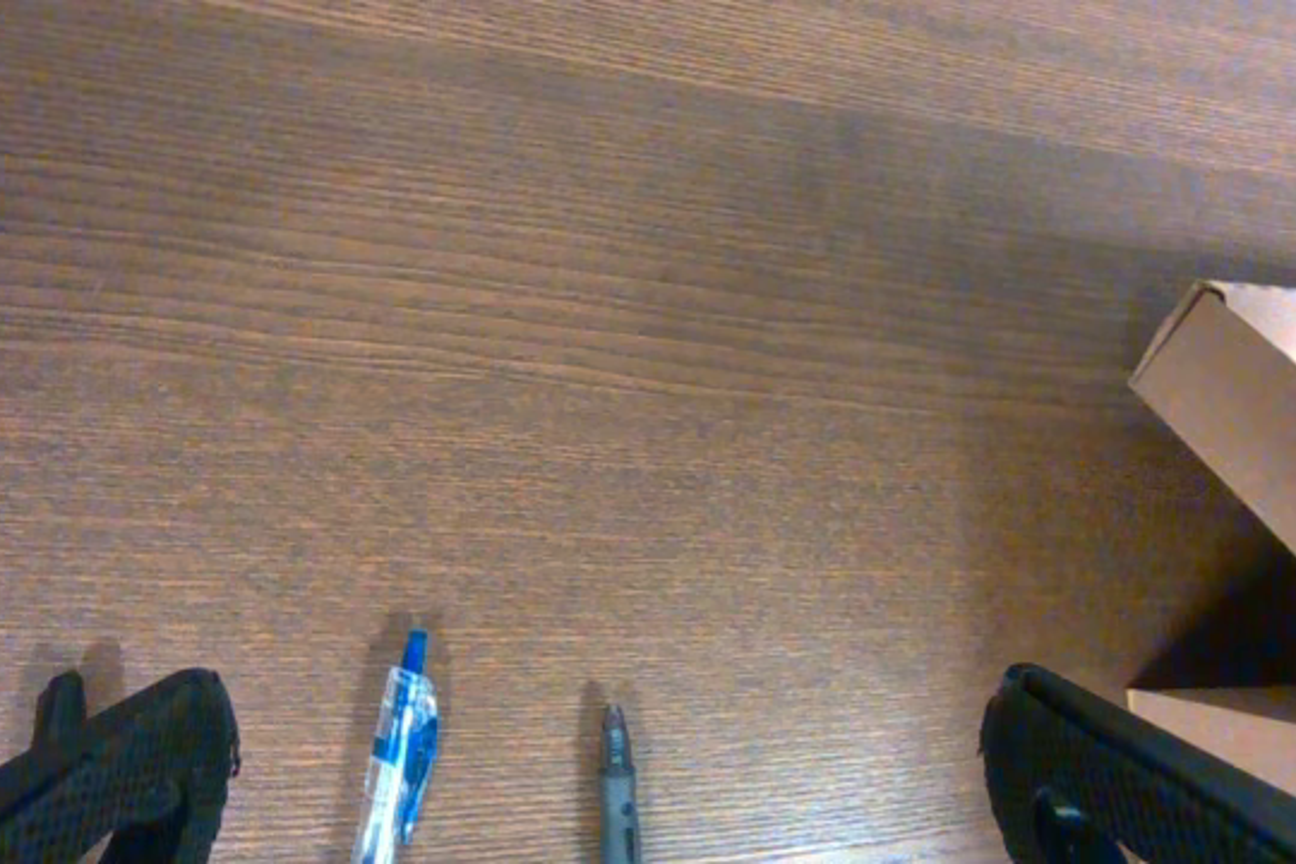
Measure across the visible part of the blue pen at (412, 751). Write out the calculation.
True size ~ 1.6 cm
Opposite edges: (375, 744), (434, 756)
Size in the image = sqrt((434 - 375)**2 + (756 - 744)**2) = 60 px
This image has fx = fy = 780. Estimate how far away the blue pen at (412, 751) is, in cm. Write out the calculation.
Depth = focal length * true size / size in the image = 780 * 1.6 / 60 = 20.8 cm
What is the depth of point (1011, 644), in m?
0.254
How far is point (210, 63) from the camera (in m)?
0.224
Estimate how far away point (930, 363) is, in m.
0.261
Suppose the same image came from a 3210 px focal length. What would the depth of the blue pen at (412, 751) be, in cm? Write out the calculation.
Depth = focal length * true size / size in the image = 3210 * 1.6 / 60 = 85.6 cm
